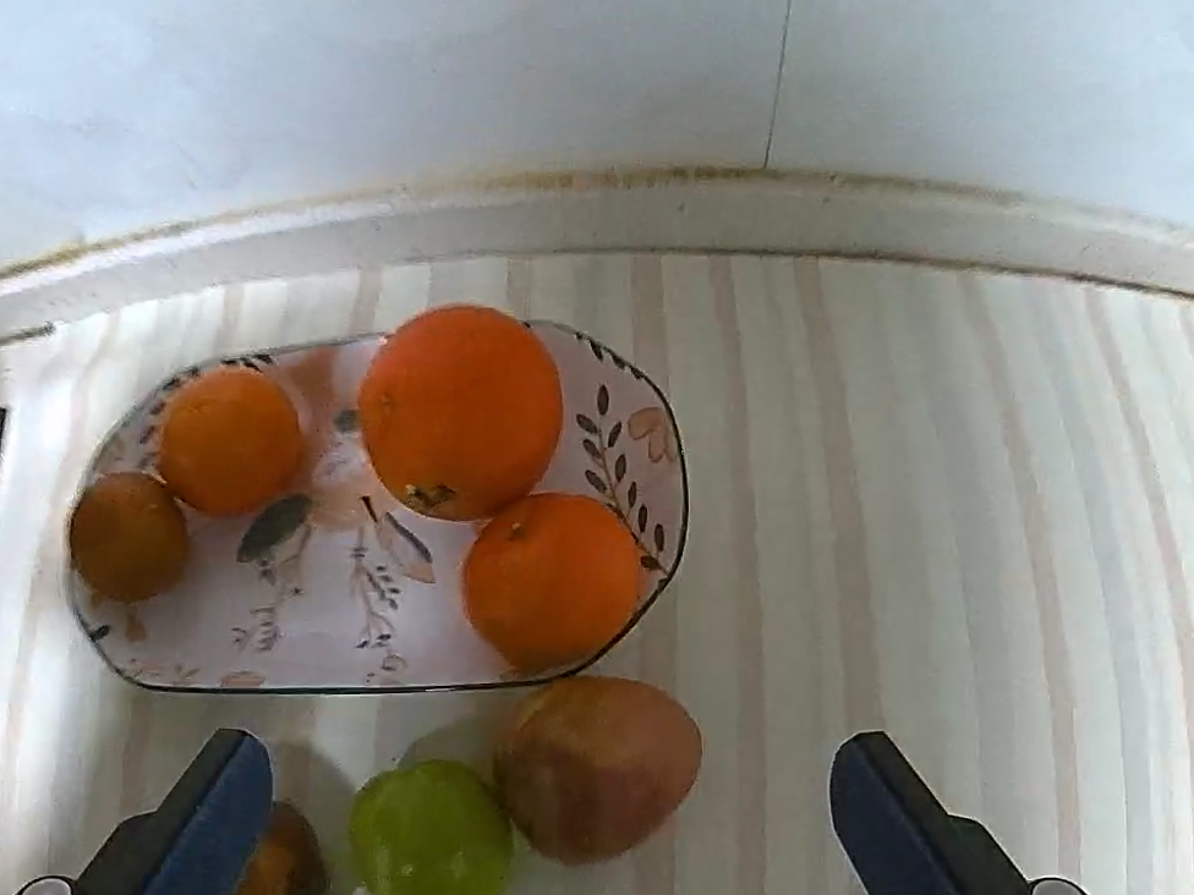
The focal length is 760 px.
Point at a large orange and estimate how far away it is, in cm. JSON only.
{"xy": [461, 393], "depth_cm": 25.4}
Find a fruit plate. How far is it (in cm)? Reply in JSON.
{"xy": [332, 591], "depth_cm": 30.8}
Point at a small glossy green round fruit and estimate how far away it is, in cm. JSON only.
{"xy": [427, 829], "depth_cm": 23.0}
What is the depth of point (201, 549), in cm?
32.1
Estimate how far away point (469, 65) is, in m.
0.28
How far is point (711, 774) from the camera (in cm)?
27.3
